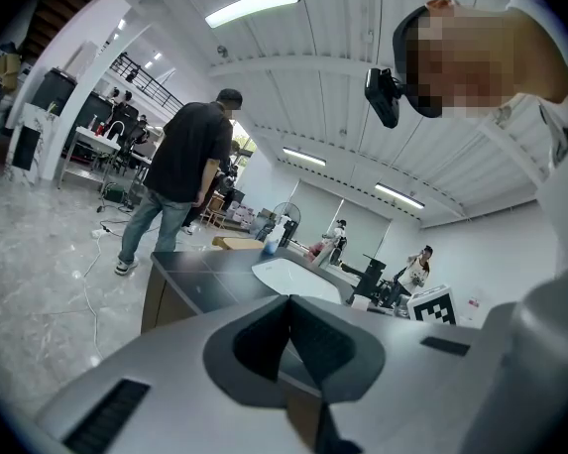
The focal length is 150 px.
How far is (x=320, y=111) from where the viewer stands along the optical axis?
2.12 m

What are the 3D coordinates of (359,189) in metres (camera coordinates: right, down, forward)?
(2.299, -1.130, 4.204)

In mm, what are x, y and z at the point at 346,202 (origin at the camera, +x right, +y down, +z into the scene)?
(1948, -755, 4427)

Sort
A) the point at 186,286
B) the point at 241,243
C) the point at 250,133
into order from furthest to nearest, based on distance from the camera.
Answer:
the point at 250,133, the point at 241,243, the point at 186,286

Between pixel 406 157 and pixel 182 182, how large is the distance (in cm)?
315.3

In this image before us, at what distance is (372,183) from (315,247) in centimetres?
232.4

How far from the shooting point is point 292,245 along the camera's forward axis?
4830 millimetres

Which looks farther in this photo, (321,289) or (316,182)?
(316,182)

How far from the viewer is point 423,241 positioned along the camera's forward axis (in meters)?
3.48

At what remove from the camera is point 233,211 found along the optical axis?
4572 millimetres

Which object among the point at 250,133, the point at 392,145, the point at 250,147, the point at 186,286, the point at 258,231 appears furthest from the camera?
the point at 250,147

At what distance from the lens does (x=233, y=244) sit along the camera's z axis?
152.3 centimetres

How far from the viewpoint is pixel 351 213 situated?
4363 millimetres

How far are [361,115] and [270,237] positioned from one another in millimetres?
2421

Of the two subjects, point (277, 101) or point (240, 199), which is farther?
point (240, 199)

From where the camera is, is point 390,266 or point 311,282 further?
point 390,266

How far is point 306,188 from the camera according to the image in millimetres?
4804

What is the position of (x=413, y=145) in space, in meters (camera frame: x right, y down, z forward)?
(2.015, -1.260, 1.696)

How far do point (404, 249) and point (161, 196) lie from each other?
528.7cm

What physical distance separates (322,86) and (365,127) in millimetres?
931

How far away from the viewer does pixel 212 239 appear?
8.411 ft

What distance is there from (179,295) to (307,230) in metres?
4.69

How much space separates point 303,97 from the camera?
77.82 inches
